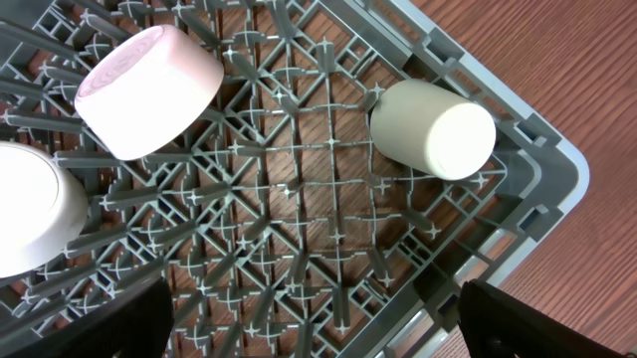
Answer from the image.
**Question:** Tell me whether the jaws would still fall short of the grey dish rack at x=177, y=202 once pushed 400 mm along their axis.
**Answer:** No.

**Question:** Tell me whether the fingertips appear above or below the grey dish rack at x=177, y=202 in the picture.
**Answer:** Below.

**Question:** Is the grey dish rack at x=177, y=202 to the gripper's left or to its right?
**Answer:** Left.

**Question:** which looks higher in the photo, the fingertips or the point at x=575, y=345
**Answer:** The fingertips.

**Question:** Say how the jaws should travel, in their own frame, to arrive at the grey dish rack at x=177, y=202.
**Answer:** Left: 148 mm, down: 95 mm and forward: 228 mm.

